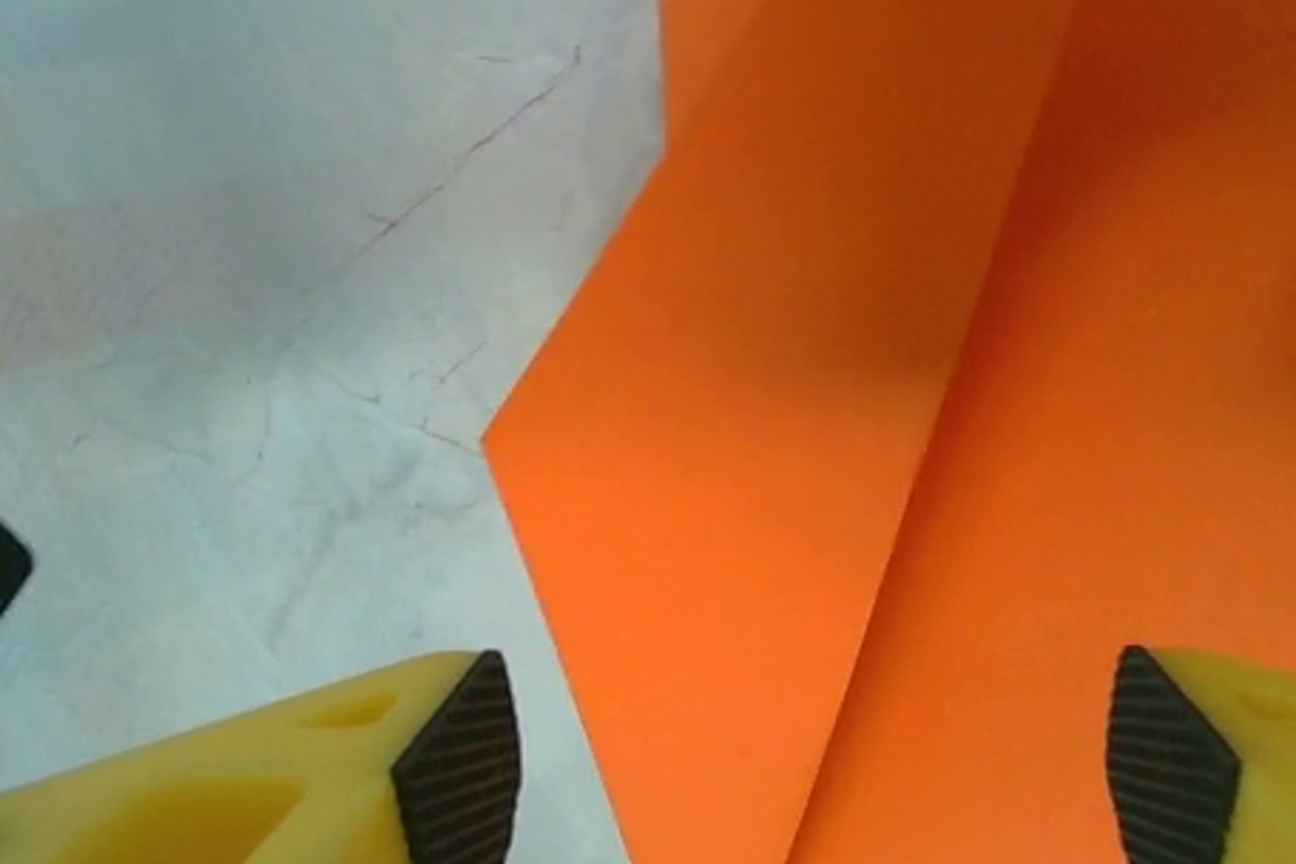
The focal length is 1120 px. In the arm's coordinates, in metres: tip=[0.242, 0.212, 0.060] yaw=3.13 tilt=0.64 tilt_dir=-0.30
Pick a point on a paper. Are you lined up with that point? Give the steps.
Paper: at (1178, 453)
Where the gripper would land if lowered vertically: (1053, 487)
Gap right in the picture: about 0.013 m
Gap up in the picture: about 0.007 m
Picture right, in the arm's axes = (cos(yaw), sin(yaw)) = (cos(3.13), sin(3.13)) = (-1.000, 0.012)
Picture up, in the arm's axes = (-sin(yaw), cos(yaw)) = (-0.012, -1.000)
Move = gap right * picture right + gap up * picture up = 0.013 * (-1.000, 0.012) + 0.007 * (-0.012, -1.000) = (-0.013, -0.007) m
New position = tip + move = (0.242, 0.212) + (-0.013, -0.007) = (0.229, 0.205) m
Distance to move = sqrt((-0.013)^2 + (-0.007)^2) = 0.015 m
Lined up (within 0.02 m)? 0.015 < 0.02, so yes
